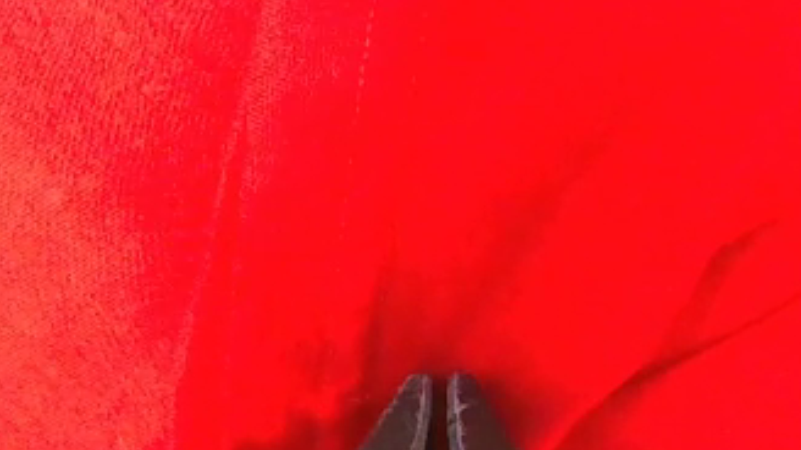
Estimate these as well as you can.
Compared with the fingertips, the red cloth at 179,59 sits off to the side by 1.5 in left.
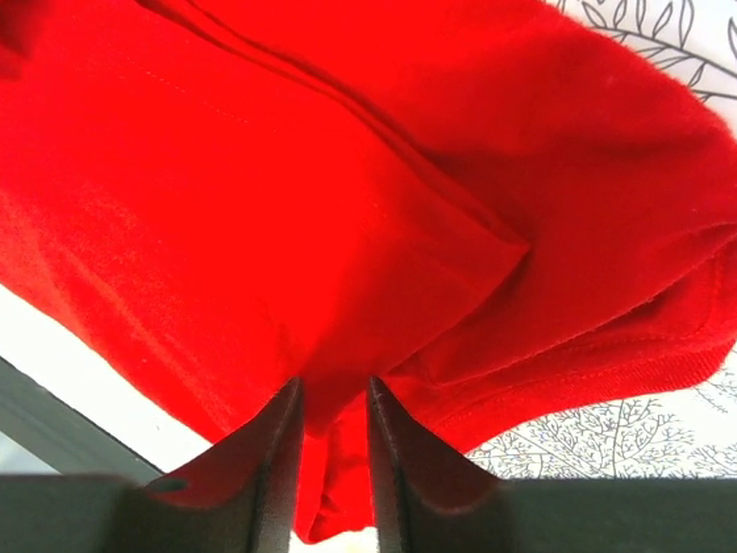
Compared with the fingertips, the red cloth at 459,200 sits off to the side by 1.1 in right.
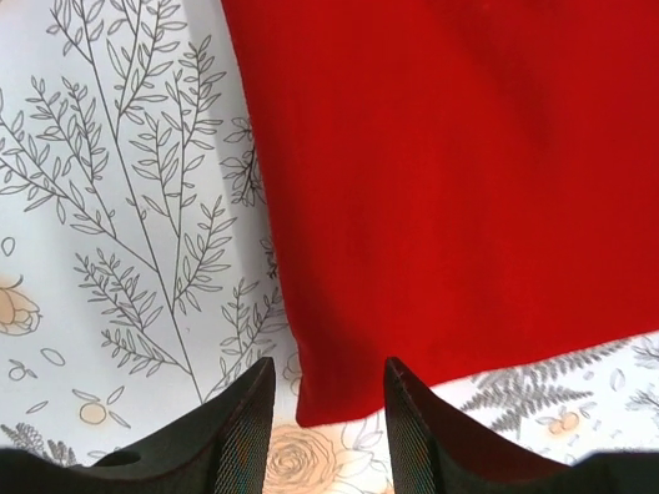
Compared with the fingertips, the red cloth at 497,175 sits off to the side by 2.2 in right.
